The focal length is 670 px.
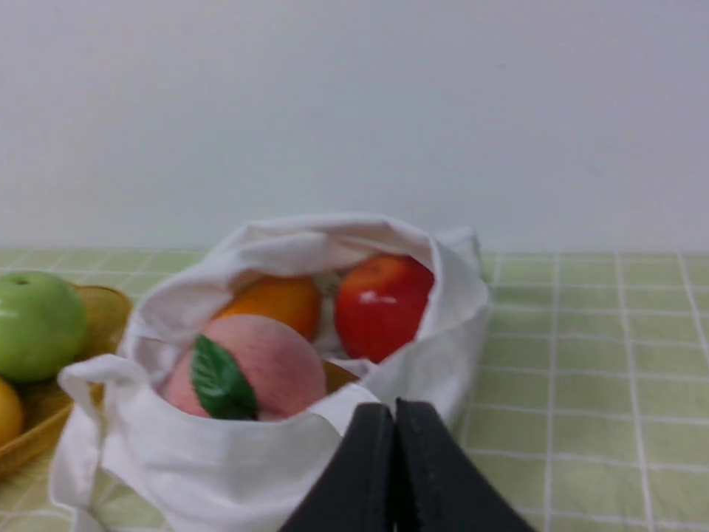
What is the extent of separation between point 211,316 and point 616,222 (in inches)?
13.75

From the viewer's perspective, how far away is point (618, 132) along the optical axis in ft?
1.718

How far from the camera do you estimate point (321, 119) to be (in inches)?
23.05

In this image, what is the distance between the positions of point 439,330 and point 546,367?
0.136 meters

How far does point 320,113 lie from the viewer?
1.908ft

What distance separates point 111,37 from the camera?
59.3cm

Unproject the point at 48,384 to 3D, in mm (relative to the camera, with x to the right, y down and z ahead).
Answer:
(-220, 86, 489)

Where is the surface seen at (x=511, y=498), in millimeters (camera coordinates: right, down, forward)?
(83, 123, 350)

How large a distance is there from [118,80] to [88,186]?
12.9cm

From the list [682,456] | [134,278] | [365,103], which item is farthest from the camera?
[134,278]

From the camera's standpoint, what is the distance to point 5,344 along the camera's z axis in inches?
18.02

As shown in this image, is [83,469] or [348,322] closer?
[83,469]

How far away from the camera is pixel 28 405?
471mm

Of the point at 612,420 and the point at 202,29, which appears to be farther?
the point at 202,29

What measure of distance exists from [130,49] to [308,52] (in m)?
0.163

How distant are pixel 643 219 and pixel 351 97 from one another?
265mm

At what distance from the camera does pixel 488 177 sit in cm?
57.3

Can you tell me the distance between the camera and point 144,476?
33.9 centimetres

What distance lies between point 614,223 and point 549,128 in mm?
102

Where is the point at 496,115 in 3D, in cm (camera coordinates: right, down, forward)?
(11.5, -12.2, 54.2)

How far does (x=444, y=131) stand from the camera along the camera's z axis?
1.843 ft

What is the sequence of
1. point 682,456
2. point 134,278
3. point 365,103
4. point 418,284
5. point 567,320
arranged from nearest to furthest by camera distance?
point 682,456 → point 418,284 → point 567,320 → point 365,103 → point 134,278

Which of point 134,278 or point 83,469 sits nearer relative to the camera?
point 83,469
